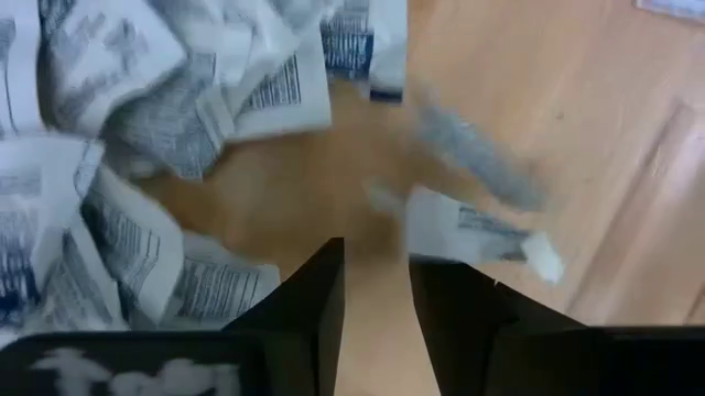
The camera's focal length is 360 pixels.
The distance between the camera and pixel <342, 169> comes out to 4 in.
From the viewpoint of this photo, pixel <423, 122> is 4 in away.
Measured from the camera, the farther of pixel <611, 47> and pixel <520, 322> is pixel <611, 47>.
The estimated depth of pixel <455, 155> from the camera is 4 in.
The picture puts pixel <588, 303> at a depth of 5 in.
The distance from the camera to pixel <403, 45> is 4 in.
The 3D distance between pixel <611, 47> and pixel <423, 122> comes to 3 in.
From pixel <455, 155> to pixel <588, 303> it is 3 in.
